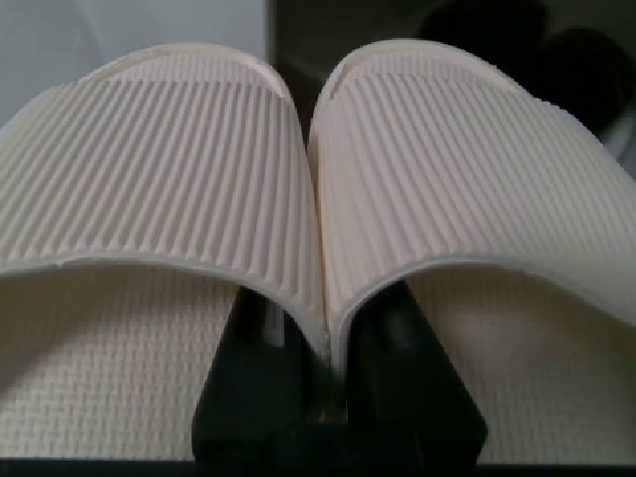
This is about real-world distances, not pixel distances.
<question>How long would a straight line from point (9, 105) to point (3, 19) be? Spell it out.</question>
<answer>Twenty-nine centimetres</answer>
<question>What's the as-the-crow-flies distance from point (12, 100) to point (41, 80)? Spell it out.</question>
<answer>Eight centimetres</answer>
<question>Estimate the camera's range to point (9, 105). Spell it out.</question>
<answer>Eighty-nine centimetres</answer>
